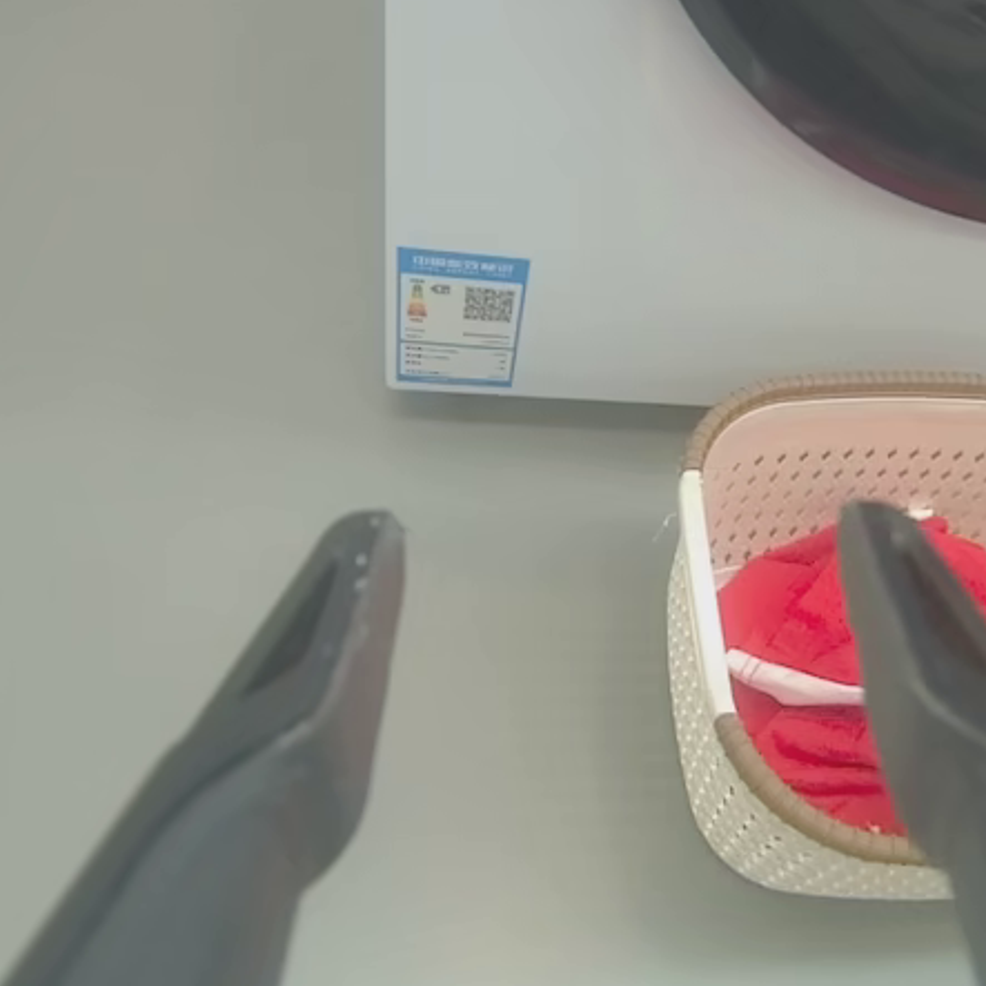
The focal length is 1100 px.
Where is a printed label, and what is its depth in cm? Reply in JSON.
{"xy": [457, 290], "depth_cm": 56.4}
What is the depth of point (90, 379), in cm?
62.9
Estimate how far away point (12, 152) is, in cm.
72.0
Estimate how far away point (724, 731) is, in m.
0.411
